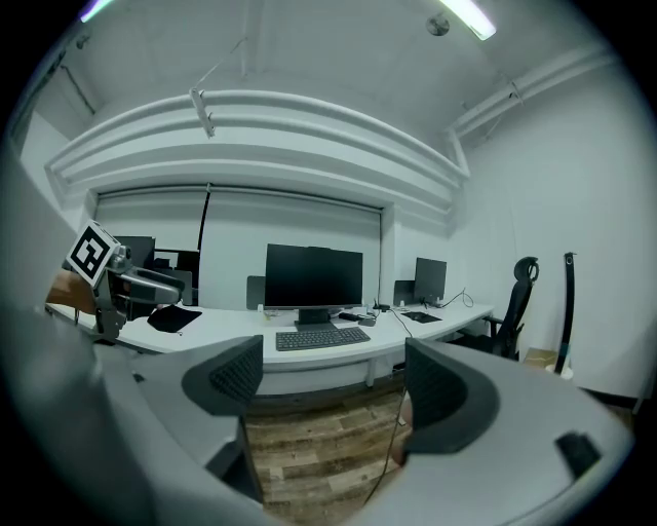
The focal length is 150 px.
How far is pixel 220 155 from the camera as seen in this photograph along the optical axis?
1018mm

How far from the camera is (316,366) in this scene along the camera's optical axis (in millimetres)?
547

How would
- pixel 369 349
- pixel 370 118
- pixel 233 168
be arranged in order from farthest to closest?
1. pixel 233 168
2. pixel 370 118
3. pixel 369 349

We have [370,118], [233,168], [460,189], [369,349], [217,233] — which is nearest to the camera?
[369,349]

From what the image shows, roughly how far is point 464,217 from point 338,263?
196.8cm

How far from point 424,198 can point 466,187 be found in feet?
2.361

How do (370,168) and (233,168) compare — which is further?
(370,168)

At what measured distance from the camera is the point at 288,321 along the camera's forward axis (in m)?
0.907

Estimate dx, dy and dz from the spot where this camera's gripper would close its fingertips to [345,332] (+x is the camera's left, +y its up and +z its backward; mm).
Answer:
(-77, -297, -624)

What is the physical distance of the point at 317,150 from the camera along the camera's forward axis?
1.168 metres

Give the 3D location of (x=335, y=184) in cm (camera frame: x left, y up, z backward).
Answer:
(-3.5, 69.6, -131.3)

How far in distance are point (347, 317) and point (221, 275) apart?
1112 millimetres

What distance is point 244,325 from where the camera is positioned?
0.756m

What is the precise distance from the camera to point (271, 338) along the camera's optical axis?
642mm

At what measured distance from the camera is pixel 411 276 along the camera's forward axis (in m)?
1.585

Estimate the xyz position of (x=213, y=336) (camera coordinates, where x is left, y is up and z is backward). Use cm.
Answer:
(53.8, -34.0, -56.7)

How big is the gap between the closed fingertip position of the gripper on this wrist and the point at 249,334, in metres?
0.734

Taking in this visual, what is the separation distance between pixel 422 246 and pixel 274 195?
5.529ft

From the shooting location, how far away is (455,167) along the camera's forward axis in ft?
3.536

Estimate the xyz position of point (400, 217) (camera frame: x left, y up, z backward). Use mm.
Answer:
(-728, 466, -1516)

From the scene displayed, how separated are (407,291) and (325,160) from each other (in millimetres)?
1431

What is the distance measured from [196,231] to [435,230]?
2625mm

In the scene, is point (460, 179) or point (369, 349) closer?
point (369, 349)

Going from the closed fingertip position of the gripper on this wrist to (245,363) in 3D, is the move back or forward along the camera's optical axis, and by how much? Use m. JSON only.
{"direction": "back", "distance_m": 0.043}

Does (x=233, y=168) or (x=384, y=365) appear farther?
(x=384, y=365)

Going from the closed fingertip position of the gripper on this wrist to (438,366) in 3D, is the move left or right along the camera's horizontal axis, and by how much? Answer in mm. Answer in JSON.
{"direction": "right", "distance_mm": 52}

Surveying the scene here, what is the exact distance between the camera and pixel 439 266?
147.6 cm
